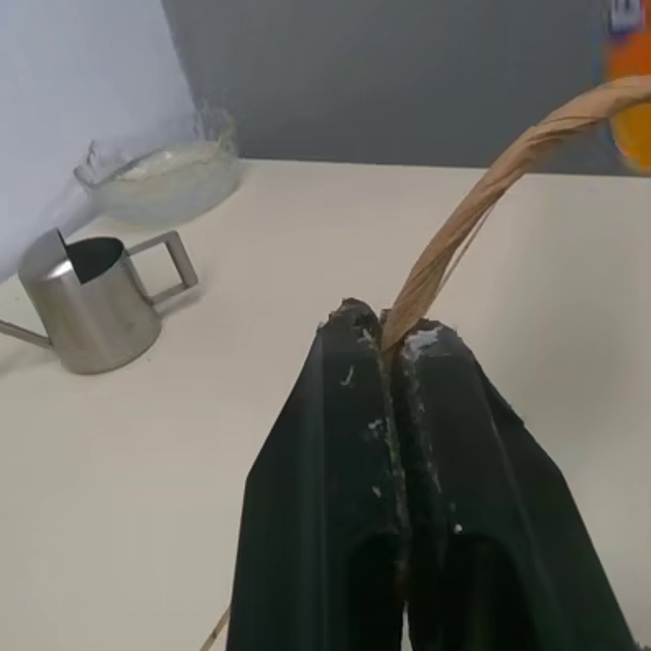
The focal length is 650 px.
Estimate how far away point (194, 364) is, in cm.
43.2
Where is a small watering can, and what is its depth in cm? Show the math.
Pixel: (96, 308)
Edges: (50, 347), (52, 230)
Apparent size = sqrt((52 - 50)**2 + (347 - 230)**2) = 117 px
True size ~ 8.1 cm
Depth = focal length * true size / apparent size = 650 * 8.1 / 117 = 45.0 cm
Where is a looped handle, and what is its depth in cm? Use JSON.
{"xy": [475, 204], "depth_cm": 9.0}
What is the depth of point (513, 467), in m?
0.064
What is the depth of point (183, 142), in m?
0.757
